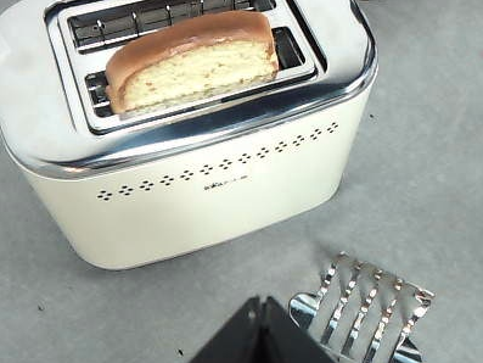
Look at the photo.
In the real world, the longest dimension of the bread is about 3.9 inches.
